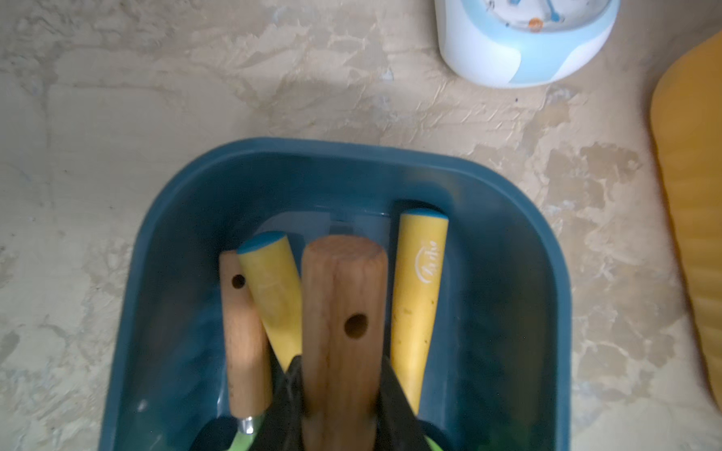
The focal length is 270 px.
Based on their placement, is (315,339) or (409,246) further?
(409,246)

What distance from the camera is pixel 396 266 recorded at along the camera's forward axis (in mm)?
148

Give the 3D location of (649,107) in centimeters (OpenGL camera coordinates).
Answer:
(18.0, 6.9, -17.8)

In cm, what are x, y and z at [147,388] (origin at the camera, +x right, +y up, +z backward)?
(-8.3, -5.9, -10.3)

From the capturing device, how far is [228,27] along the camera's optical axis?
16.5 centimetres

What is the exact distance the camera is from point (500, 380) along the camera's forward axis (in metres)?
0.131

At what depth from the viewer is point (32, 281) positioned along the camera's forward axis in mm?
154

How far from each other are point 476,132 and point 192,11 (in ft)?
0.636

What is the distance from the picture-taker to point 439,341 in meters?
0.160

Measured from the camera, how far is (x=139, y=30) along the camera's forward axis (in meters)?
0.163

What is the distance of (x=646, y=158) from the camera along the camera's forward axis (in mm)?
177

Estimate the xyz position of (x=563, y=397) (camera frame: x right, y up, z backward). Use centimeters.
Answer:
(6.9, -5.5, -10.0)

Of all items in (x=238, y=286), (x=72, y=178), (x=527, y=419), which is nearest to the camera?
(x=527, y=419)

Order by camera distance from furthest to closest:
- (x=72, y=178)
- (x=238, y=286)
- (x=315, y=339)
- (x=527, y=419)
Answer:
(x=72, y=178) → (x=238, y=286) → (x=527, y=419) → (x=315, y=339)

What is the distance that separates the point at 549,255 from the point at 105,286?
22.9 centimetres

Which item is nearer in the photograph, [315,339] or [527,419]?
[315,339]

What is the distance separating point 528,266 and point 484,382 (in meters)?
0.065

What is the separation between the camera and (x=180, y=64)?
0.163 metres

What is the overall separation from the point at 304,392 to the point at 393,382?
2.5 centimetres

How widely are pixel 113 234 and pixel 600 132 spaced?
1.003 feet

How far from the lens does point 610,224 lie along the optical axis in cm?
17.3

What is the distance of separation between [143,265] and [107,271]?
100 millimetres

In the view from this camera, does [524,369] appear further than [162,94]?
No
